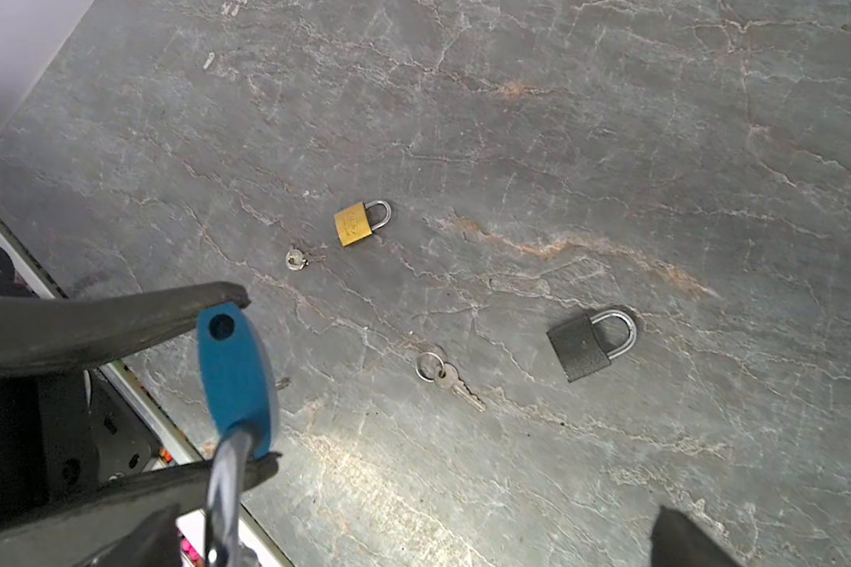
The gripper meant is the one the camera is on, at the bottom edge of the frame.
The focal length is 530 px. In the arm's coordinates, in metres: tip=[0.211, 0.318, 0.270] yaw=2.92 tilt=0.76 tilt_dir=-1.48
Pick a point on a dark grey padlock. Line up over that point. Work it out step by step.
Dark grey padlock: at (575, 343)
Spot straight below the gripper: (523, 427)
Offset right in the image ≈ 0.035 m
Offset up in the image ≈ 0.048 m
Image right, in the arm's axes = (cos(yaw), sin(yaw)) = (cos(2.92), sin(2.92)) = (-0.976, 0.220)
Image up, in the arm's axes = (-sin(yaw), cos(yaw)) = (-0.220, -0.976)
Move = offset right * image right + offset up * image up = 0.035 * (-0.976, 0.220) + 0.048 * (-0.220, -0.976) = (-0.045, -0.039) m
Goal = tip + move = (0.211, 0.318) + (-0.045, -0.039) = (0.166, 0.279) m
Length of the move = sqrt((-0.045)^2 + (-0.039)^2) = 0.060 m
Lined up before the move (within 0.02 m)? 0.060 >= 0.02, so no
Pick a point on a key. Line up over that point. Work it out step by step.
Key: at (450, 379)
Spot straight below the gripper: (523, 427)
Offset right in the image ≈ -0.046 m
Offset up in the image ≈ 0.028 m
Image right, in the arm's axes = (cos(yaw), sin(yaw)) = (cos(2.92), sin(2.92)) = (-0.976, 0.220)
Image up, in the arm's axes = (-sin(yaw), cos(yaw)) = (-0.220, -0.976)
Move = offset right * image right + offset up * image up = -0.046 * (-0.976, 0.220) + 0.028 * (-0.220, -0.976) = (0.039, -0.037) m
Goal = tip + move = (0.211, 0.318) + (0.039, -0.037) = (0.250, 0.281) m
Length of the move = sqrt(0.039^2 + (-0.037)^2) = 0.054 m
Lined up before the move (within 0.02 m)? 0.054 >= 0.02, so no
